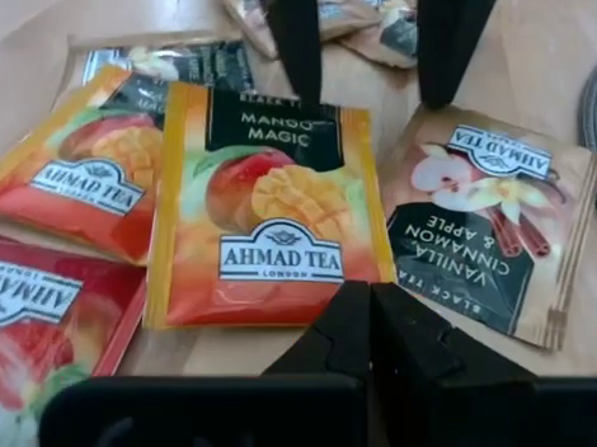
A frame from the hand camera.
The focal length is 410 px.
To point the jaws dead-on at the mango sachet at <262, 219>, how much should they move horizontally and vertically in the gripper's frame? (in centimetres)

left by 2.8 centimetres / up by 1.8 centimetres

